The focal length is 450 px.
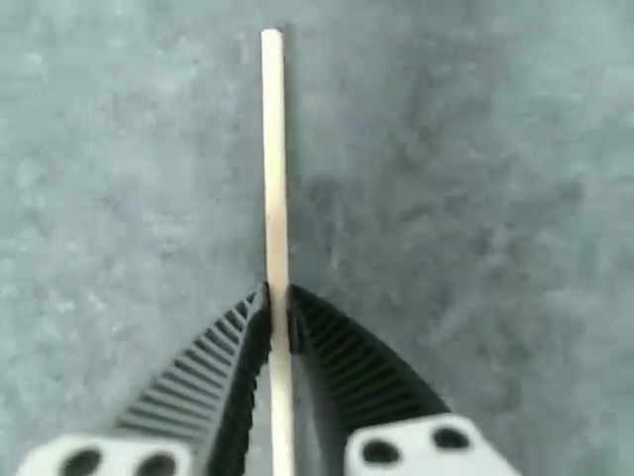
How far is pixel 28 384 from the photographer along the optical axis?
0.15 meters

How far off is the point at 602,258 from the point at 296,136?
0.10 metres

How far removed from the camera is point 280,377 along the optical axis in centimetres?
13.0

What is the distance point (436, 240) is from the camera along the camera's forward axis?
0.435ft

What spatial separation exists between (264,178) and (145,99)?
4.3 centimetres

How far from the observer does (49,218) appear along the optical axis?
0.465 ft

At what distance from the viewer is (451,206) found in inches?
5.17

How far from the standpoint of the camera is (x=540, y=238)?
0.13 m

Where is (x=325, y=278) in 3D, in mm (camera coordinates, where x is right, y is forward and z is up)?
(3, 136, -12)

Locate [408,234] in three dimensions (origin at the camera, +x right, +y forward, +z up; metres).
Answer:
(0.028, 0.133, 0.001)

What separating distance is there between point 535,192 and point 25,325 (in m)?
0.16

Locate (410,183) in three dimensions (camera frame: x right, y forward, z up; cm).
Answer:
(2.8, 13.2, 1.6)

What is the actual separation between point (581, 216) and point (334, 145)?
74 mm

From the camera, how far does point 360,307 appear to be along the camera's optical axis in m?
0.14

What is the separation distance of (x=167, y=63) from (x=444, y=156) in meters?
0.09

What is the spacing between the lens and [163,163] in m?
0.14

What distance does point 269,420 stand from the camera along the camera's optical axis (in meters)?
0.13

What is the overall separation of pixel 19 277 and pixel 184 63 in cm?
8.7
